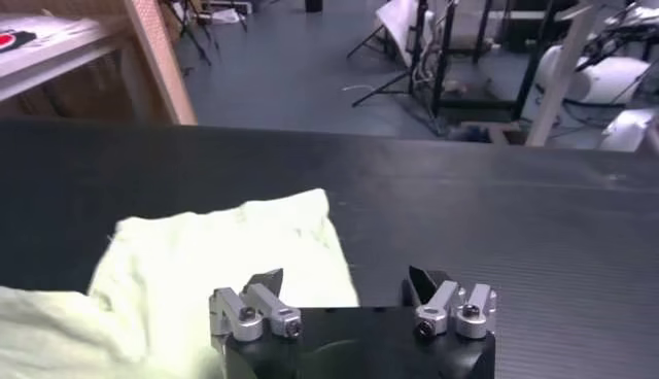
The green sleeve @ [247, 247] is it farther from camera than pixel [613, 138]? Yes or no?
no

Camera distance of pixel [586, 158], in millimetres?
approximately 330 millimetres

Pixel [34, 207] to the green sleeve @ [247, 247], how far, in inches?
approximately 8.2 inches

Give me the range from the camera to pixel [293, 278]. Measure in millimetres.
approximately 232 millimetres

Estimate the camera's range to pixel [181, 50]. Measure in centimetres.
approximately 327.4 centimetres

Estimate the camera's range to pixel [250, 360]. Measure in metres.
approximately 0.135 metres

